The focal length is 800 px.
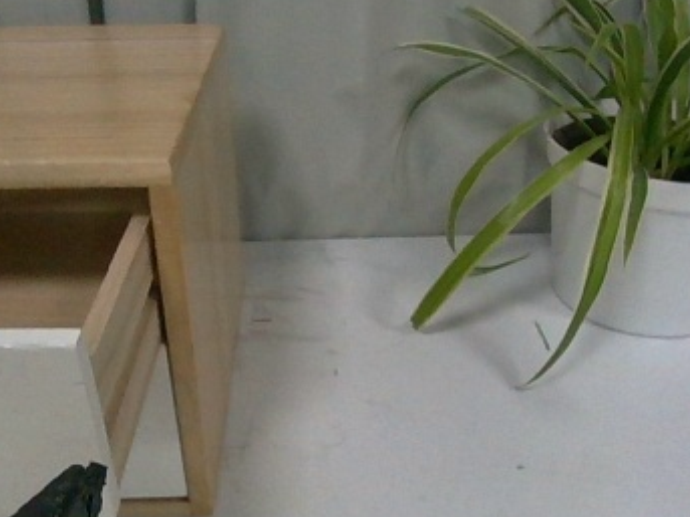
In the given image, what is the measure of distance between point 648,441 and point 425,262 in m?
0.256

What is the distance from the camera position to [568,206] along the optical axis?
0.580m

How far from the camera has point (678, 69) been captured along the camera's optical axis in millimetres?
536

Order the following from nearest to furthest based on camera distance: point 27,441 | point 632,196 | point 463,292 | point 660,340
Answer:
point 27,441
point 632,196
point 660,340
point 463,292

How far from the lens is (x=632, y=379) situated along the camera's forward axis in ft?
1.788

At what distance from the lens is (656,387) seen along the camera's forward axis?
538 mm

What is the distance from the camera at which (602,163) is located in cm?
54.8

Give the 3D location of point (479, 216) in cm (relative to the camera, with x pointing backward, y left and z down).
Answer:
(-71.3, -11.8, -3.7)

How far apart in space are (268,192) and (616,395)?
0.335 meters

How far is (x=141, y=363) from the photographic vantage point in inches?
13.02

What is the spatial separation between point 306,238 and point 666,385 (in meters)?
0.331

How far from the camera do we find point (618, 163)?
0.507m

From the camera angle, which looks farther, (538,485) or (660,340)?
(660,340)

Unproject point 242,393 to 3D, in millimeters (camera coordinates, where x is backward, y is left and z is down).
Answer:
(-534, 69, 91)

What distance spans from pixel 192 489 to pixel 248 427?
0.278 ft

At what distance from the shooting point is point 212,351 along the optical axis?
43.9cm

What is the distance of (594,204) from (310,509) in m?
0.280

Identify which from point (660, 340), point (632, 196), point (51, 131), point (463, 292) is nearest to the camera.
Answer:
point (51, 131)

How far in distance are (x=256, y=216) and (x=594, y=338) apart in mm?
306

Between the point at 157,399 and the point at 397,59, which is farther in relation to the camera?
the point at 397,59

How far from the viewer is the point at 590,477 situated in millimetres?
464

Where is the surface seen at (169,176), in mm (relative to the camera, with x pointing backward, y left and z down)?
(-332, 73, -34)

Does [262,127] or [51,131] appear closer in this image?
[51,131]
